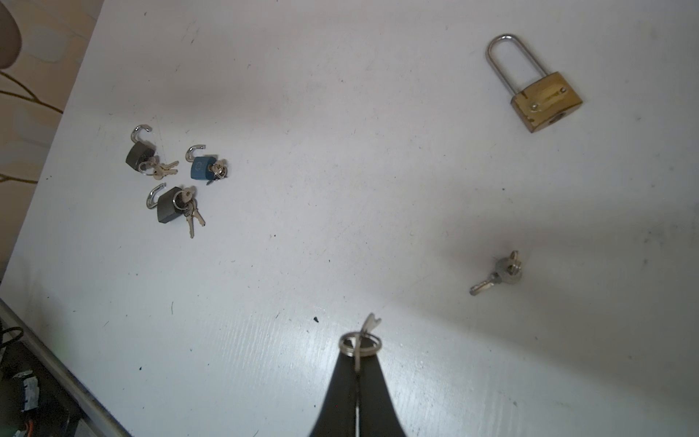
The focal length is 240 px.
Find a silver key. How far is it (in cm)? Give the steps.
Position in the image: (508, 267)
Endpoints: (471, 294), (520, 263)
Apparent size = sqrt((520 - 471)^2 + (294 - 263)^2) = 58 px
Actual size ≈ 3.5 cm
Depth = focal length * actual size / apparent size = 240 * 3.5 / 58 = 14.5 cm
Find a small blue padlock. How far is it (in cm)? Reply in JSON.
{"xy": [209, 169], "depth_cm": 26.6}
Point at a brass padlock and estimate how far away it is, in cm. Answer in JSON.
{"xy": [547, 101], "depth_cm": 15.7}
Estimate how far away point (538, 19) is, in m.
0.18
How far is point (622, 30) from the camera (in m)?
0.16
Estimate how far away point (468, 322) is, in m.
0.16
